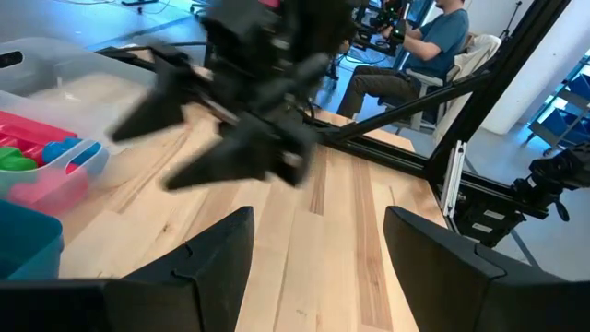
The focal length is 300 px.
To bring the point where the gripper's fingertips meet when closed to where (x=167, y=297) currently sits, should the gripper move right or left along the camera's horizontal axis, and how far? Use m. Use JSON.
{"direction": "left", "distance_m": 0.031}

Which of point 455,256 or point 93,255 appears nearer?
point 455,256

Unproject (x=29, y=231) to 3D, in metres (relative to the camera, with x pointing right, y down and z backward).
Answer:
(-0.221, 0.051, -0.244)

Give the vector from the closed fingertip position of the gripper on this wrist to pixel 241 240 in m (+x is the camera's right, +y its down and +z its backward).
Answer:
(-0.026, 0.001, 0.024)

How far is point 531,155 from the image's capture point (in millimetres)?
3560

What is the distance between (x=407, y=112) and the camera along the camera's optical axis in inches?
22.29

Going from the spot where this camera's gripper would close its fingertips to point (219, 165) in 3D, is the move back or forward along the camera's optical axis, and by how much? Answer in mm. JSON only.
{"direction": "forward", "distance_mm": 110}

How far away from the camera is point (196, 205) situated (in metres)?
0.391

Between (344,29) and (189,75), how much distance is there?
0.141 meters

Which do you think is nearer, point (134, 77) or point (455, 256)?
point (455, 256)

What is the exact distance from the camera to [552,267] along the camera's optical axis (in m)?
2.047

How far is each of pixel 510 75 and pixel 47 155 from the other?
679 millimetres

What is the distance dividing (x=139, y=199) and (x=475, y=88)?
568 mm

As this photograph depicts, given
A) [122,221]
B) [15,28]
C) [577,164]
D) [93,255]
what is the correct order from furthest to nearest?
[15,28] → [577,164] → [122,221] → [93,255]

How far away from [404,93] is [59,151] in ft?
6.200

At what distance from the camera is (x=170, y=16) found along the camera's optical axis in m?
3.811

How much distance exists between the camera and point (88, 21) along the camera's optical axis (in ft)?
9.775

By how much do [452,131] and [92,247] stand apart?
24.07 inches

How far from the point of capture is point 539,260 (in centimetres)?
207.4

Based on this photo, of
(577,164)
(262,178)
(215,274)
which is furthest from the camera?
(577,164)

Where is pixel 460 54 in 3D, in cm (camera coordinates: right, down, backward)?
(104.8, -73.0, -189.8)

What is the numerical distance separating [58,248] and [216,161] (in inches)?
6.24

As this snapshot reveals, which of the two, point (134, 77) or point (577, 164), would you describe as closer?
point (134, 77)

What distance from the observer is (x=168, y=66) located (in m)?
0.249

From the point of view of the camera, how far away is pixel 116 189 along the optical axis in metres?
0.371

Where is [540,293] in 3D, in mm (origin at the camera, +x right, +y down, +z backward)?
(39, 20, -47)

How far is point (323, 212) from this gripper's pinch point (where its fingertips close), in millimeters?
352
